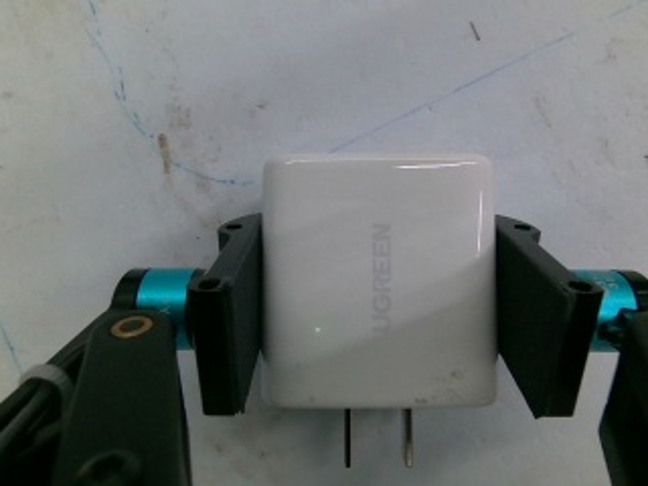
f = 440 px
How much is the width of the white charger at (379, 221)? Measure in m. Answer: 0.041
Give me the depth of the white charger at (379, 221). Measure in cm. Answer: 7.7
